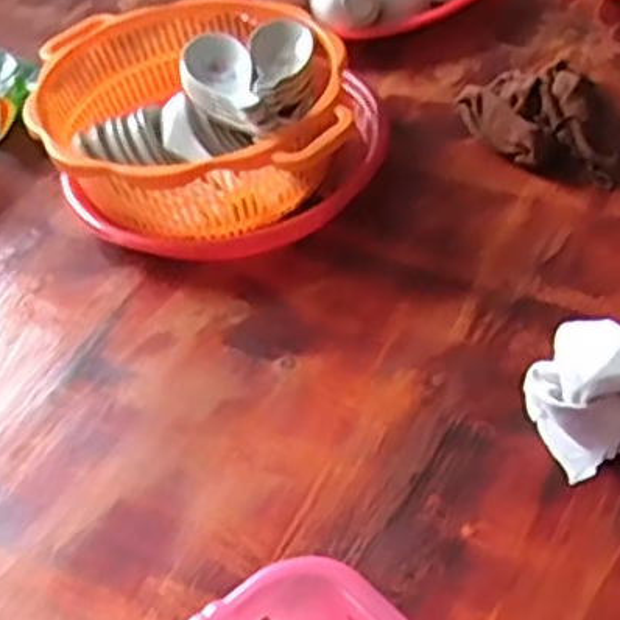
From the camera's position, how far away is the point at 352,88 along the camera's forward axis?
782 mm

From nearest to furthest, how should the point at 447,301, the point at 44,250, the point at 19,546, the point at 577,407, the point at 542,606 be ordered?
1. the point at 542,606
2. the point at 577,407
3. the point at 19,546
4. the point at 447,301
5. the point at 44,250

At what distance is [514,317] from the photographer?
0.627 metres

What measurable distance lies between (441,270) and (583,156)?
14.0 centimetres

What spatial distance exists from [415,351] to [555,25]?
15.38 inches

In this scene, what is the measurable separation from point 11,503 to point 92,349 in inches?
4.61

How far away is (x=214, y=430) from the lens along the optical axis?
603mm

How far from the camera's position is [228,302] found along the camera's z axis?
680 mm

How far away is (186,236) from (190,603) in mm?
281

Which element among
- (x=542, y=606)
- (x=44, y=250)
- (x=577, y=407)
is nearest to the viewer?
(x=542, y=606)

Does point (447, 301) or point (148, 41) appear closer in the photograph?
point (447, 301)

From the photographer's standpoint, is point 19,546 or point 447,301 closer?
point 19,546

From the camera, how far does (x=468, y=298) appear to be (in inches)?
25.33

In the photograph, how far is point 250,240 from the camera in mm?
706

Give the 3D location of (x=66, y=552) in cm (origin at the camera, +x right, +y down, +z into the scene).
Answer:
(-13.5, 13.7, 56.3)

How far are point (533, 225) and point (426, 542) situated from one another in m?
0.258

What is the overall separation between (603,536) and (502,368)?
0.455ft

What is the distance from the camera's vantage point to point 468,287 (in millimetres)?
650

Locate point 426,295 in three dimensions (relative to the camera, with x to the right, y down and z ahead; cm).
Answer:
(7.7, -1.0, 65.3)

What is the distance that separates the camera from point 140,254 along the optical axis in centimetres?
72.0

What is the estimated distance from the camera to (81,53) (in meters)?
0.783

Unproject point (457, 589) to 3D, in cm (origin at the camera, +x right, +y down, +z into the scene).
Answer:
(7.6, 14.5, 49.2)
